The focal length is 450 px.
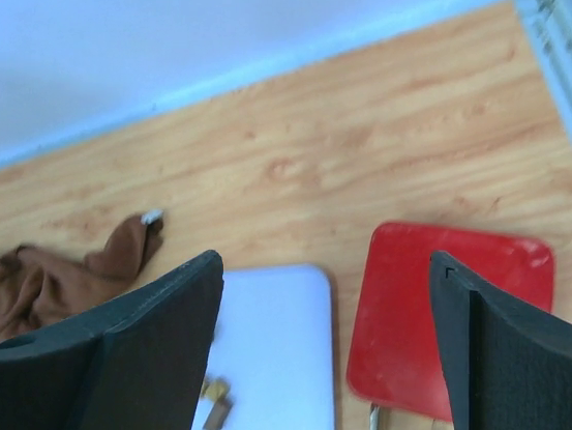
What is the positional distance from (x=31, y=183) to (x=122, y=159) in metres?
0.176

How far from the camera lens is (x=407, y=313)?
43.5 cm

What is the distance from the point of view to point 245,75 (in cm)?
67.7

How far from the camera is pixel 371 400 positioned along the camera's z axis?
42.6 centimetres

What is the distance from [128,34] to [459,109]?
17.28 inches

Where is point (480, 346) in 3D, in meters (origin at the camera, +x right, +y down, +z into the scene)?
(0.041, 0.028, 0.089)

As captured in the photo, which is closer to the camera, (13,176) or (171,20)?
(171,20)

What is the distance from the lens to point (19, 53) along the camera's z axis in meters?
0.611

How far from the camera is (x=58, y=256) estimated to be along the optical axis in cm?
68.1

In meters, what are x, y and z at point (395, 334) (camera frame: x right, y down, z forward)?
(0.109, 0.118, 0.434)

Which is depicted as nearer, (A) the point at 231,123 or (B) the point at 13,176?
(A) the point at 231,123

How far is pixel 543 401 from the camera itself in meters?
0.060

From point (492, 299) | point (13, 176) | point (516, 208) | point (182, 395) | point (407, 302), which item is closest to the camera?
point (492, 299)

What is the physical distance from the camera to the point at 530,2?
562 millimetres

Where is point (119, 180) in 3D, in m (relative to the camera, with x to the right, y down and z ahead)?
(-0.252, -0.053, 0.718)

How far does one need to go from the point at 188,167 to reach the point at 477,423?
622 mm

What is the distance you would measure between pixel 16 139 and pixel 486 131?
73.4cm

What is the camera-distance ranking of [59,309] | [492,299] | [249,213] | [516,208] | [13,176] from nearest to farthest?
1. [492,299]
2. [516,208]
3. [249,213]
4. [59,309]
5. [13,176]

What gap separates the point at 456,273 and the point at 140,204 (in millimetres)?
631

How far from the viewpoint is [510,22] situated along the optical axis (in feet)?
1.813

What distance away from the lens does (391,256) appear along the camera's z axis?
18.02 inches

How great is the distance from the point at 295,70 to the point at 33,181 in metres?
0.473
